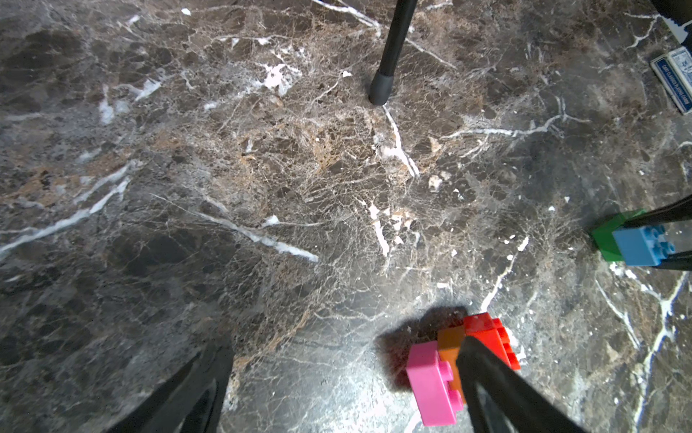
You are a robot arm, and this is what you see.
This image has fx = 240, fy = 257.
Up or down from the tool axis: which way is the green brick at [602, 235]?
Shift down.
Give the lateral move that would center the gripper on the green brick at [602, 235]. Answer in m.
Just about 0.271 m right.
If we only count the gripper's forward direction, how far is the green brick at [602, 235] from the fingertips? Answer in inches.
5.9 in ahead.
